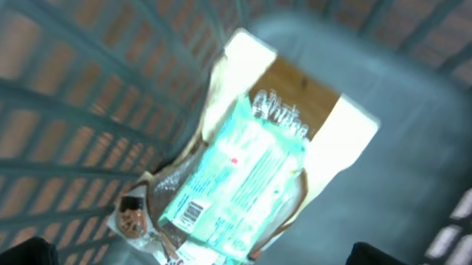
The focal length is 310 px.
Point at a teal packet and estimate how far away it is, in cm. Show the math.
Position in the image: (221, 209)
Opposite edges: (199, 243), (278, 126)
Apparent size = √((278 - 199)² + (243 - 126)²) = 141 px
True size ≈ 11.6 cm
Distance = focal length · true size / apparent size = 310 · 11.6 / 141 = 25.5 cm
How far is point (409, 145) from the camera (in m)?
0.267
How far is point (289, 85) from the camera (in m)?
0.272
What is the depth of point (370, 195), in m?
0.271
